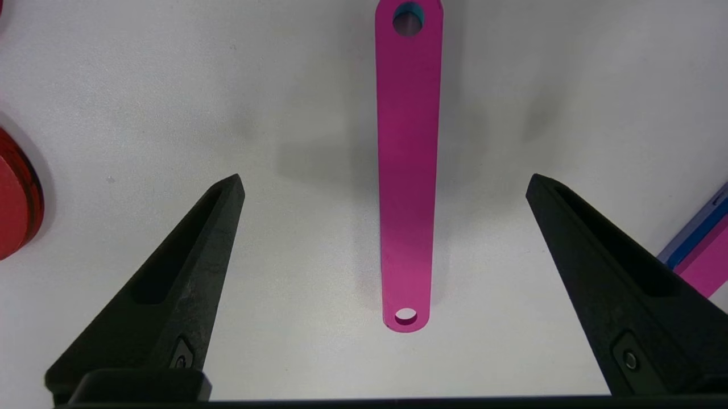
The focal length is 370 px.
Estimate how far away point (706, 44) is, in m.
0.120
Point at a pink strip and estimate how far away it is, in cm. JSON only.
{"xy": [408, 170], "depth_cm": 12.7}
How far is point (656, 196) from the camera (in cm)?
14.3
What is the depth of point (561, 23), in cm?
11.8
